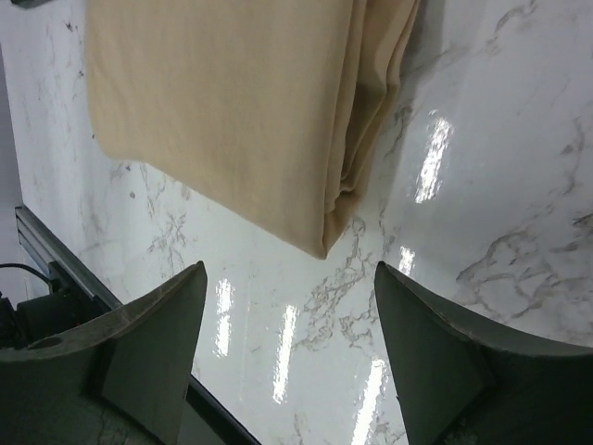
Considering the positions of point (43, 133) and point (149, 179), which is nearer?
point (149, 179)

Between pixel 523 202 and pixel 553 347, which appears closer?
pixel 553 347

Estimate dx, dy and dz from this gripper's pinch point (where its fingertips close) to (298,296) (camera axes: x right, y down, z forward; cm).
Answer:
(0.4, 2.3, 6.8)

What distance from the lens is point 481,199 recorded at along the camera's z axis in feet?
0.459

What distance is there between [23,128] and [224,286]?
0.498 m

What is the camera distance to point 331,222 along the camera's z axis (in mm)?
165

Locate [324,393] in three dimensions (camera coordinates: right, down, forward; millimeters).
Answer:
(18, 103, 217)

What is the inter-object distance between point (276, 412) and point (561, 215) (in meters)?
0.215

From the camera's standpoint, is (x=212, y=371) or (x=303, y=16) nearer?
(x=303, y=16)

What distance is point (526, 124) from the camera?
4.95 inches

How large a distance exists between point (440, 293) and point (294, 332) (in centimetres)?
10.0

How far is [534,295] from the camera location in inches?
5.26

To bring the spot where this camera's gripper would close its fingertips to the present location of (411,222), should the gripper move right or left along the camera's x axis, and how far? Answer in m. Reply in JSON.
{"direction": "right", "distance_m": 0.054}

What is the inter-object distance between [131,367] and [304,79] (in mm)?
117

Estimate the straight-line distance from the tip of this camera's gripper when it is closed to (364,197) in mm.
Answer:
55

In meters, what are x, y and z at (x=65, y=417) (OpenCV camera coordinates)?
(-0.039, 0.033, 0.061)

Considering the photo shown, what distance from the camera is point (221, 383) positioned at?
0.971ft

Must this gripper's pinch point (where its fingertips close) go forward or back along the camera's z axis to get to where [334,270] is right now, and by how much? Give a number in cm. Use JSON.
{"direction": "forward", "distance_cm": 4.6}

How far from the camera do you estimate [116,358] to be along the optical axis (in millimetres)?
75

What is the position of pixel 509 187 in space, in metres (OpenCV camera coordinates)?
(0.079, -0.013, 0.133)

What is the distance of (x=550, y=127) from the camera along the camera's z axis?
0.121 m

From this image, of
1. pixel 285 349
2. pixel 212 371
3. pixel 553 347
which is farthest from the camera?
pixel 212 371

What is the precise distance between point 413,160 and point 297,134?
0.167ft

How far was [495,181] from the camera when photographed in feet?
0.445

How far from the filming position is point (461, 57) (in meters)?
0.135

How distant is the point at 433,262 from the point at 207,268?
0.176 m

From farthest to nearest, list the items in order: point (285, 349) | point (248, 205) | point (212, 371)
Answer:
point (212, 371), point (285, 349), point (248, 205)
